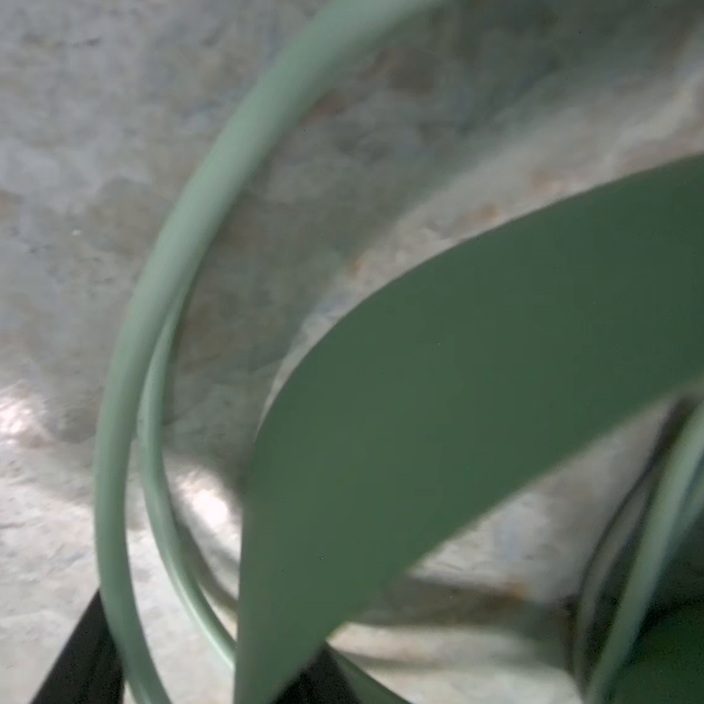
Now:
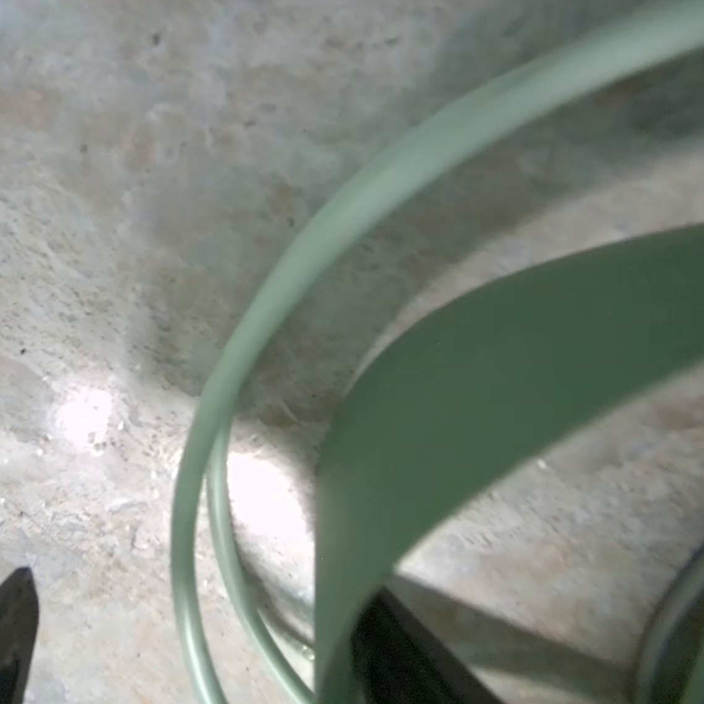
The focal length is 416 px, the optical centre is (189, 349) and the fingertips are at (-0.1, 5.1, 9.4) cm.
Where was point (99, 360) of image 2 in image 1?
out of view
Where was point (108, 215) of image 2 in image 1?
out of view
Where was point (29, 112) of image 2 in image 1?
out of view
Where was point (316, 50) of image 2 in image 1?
[15, 45]
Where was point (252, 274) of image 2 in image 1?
out of view
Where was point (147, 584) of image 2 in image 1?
out of view
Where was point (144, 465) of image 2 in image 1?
out of view
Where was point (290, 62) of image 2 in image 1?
out of view
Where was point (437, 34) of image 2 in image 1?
[138, 38]
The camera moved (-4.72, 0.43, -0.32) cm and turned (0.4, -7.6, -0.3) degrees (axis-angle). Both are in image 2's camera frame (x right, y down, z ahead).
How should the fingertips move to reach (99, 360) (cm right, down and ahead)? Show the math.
Match in image 1: out of view, so can't triangulate
Depth ~ 10.9 cm
Right of the camera = (x - centre x) * depth / focal length = (99 - 189) * 10.9 / 416 = -2.4 cm
Down from the camera = (y - centre y) * depth / focal length = (360 - 349) * 10.9 / 416 = 0.3 cm
Offset = (right, down, depth) - fingertips = (-2.4, 0.3, 10.9) - (-0.1, 5.1, 9.4) = (-2.3, -4.8, 1.5) cm
Would the fingertips close on that exact spot? no
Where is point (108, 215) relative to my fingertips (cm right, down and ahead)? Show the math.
Match in image 1: out of view, so can't triangulate
Depth ~ 9.9 cm
Right of the camera ~ -1.9 cm
Down from the camera ~ -3.0 cm
Offset = (right, down, depth) - fingertips = (-1.9, -3.0, 9.9) - (-0.1, 5.1, 9.4) = (-1.8, -8.1, 0.5) cm
Would the fingertips close on that exact spot? no
